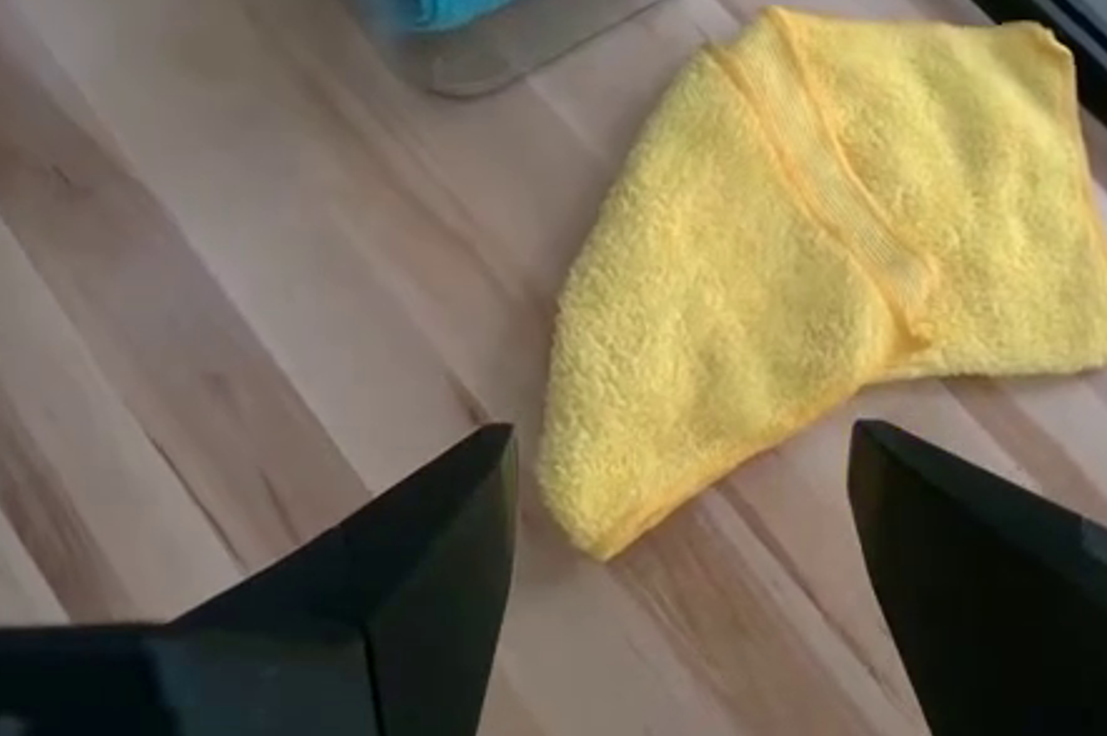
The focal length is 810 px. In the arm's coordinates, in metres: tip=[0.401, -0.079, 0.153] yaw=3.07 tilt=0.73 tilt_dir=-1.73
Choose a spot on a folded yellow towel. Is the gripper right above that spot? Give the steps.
Folded yellow towel: pixel (852, 264)
Going straight down, the gripper lands at: (612, 553)
Gap right in the image ≈ 0.084 m
Gap up in the image ≈ 0.097 m
Image right, in the arm's axes = (cos(yaw), sin(yaw)) = (cos(3.07), sin(3.07)) = (-0.997, 0.072)
Image up, in the arm's axes = (-sin(yaw), cos(yaw)) = (-0.072, -0.997)
Move = gap right × image right + gap up × image up = 0.084 × (-0.997, 0.072) + 0.097 × (-0.072, -0.997) = (-0.091, -0.091) m
New position = tip + move = (0.401, -0.079) + (-0.091, -0.091) = (0.310, -0.170) m
Distance to move = √((-0.091)² + (-0.091)²) = 0.129 m
Lined up (within 0.02 m)? 0.129 ≥ 0.02, so no
